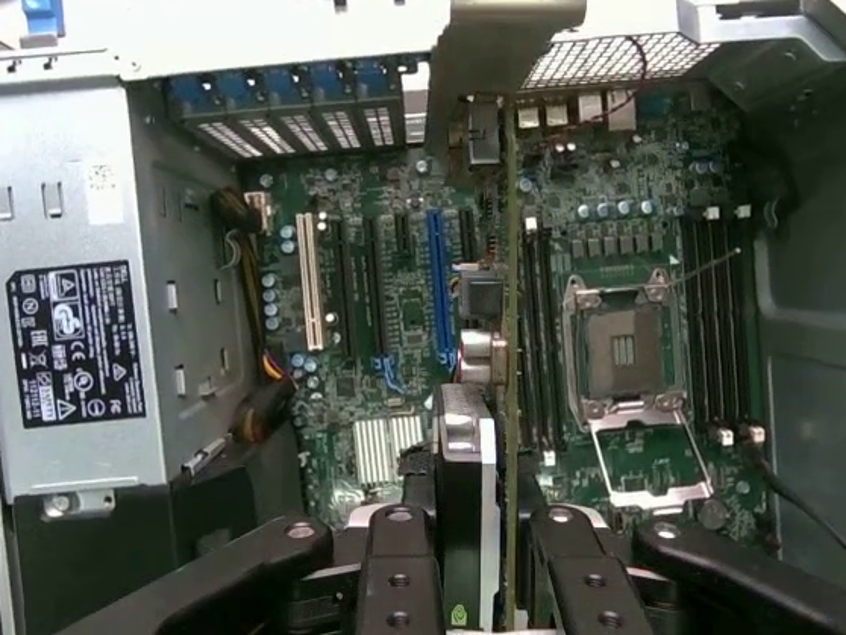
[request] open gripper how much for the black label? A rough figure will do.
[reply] 5 cm
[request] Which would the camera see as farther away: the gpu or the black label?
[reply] the black label
